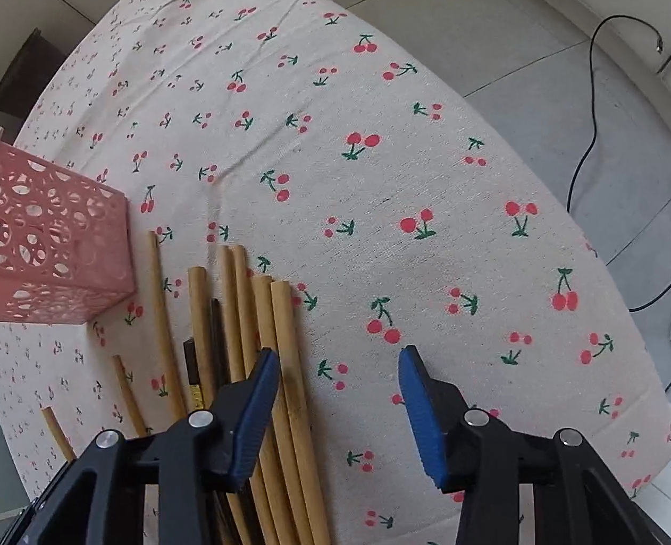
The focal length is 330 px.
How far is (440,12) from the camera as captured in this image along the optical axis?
16.29 inches

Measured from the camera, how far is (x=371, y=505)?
0.386 ft

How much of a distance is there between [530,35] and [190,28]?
1.711 ft

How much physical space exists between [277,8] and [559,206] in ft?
0.684

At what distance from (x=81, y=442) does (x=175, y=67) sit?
11.53 inches

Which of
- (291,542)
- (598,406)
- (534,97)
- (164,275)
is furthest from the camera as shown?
(534,97)

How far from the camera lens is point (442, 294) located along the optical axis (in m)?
0.122

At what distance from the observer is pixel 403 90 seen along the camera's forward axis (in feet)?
0.444

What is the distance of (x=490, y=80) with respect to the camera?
1.254 feet

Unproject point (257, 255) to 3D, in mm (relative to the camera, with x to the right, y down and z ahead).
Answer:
(-35, -8, 145)

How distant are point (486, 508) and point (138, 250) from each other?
7.71 inches

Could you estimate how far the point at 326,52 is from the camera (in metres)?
0.149

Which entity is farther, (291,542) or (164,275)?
(164,275)

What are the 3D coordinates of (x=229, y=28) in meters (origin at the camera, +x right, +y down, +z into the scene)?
(-0.075, -0.171, 0.174)

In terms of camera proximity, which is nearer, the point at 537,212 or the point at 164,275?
the point at 537,212

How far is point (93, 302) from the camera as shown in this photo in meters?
0.149

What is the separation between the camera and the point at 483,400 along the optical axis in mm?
112
